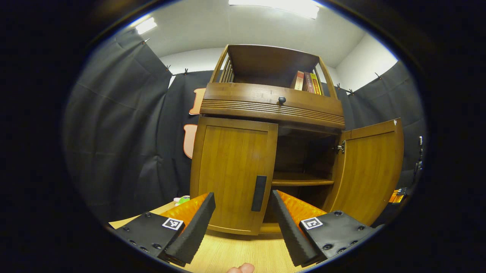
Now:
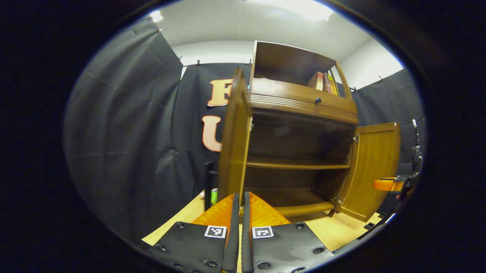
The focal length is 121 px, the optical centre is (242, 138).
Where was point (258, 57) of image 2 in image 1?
[234, 61]
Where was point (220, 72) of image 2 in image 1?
[205, 81]
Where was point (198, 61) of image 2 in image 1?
[185, 70]
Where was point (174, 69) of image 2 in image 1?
[161, 78]
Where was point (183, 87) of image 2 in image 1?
[169, 96]
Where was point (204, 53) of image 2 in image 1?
[192, 62]
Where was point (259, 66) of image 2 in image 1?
[237, 70]
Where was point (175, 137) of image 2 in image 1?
[159, 144]
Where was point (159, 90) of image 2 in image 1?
[145, 99]
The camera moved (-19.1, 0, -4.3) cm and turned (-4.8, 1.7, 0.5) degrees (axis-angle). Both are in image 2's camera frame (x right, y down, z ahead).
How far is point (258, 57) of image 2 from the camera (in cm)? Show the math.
Same point in image 1: (234, 61)
Lens distortion: too large to triangulate
Depth by eye ≈ 71.4 cm
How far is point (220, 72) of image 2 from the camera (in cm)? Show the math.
Same point in image 1: (205, 81)
Lens distortion: too large to triangulate
Depth by eye ≈ 100.2 cm
